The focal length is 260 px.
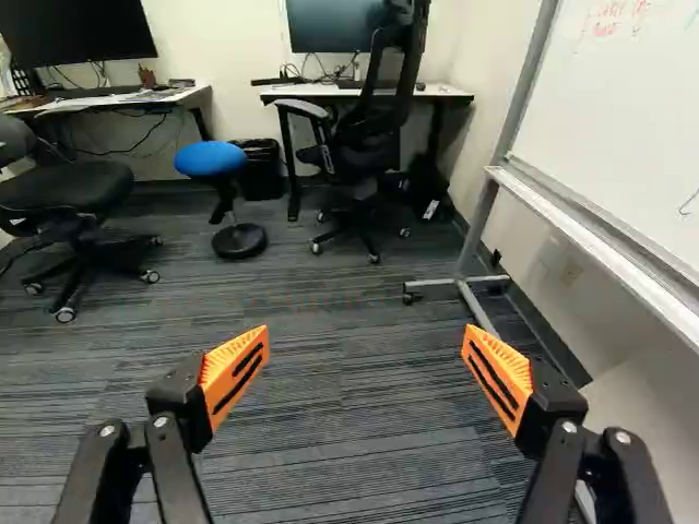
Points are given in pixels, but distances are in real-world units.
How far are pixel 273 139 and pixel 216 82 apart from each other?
49.9 centimetres

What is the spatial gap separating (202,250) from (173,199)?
86.6 cm

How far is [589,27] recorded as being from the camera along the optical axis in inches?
21.91

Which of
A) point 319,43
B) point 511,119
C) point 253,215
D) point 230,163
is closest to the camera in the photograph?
point 511,119

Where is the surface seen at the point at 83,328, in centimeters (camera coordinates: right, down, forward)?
(-127.2, 25.4, 116.8)

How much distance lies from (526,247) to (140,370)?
5.751ft

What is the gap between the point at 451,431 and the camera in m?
0.88

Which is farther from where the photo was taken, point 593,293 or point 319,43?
point 319,43

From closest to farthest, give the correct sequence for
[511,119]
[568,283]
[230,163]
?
[511,119]
[568,283]
[230,163]

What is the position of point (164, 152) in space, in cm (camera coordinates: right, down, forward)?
(-154.5, -96.1, 204.2)

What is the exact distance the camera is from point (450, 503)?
2.428 ft

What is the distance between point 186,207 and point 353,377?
1892 mm

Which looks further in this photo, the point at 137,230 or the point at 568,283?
the point at 137,230

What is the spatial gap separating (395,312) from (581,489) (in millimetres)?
835

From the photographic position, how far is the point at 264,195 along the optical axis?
2.11 meters

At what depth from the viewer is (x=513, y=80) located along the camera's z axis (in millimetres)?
1197

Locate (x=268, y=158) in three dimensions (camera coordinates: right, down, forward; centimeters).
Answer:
(-68.1, -85.8, 194.2)

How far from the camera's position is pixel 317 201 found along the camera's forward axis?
6.989ft

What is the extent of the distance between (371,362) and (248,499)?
0.58m

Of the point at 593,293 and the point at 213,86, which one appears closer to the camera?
the point at 593,293

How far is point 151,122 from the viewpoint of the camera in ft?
6.22

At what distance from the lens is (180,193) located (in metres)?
2.18

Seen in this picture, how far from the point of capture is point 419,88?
1653 mm
